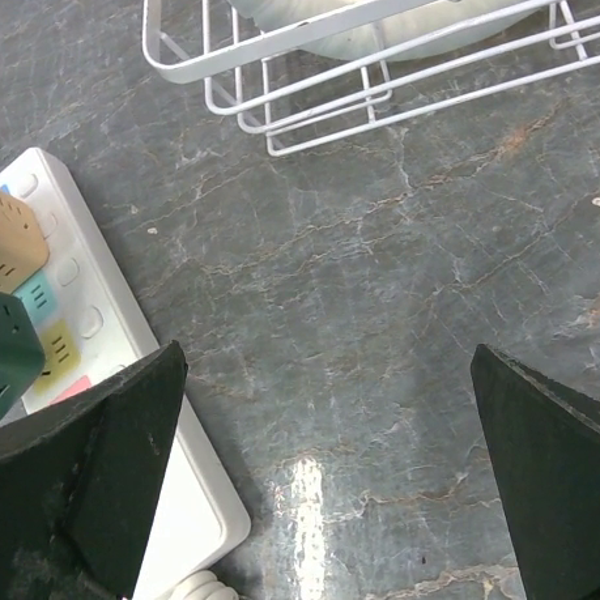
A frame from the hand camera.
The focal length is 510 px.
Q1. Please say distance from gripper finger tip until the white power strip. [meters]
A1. 0.197

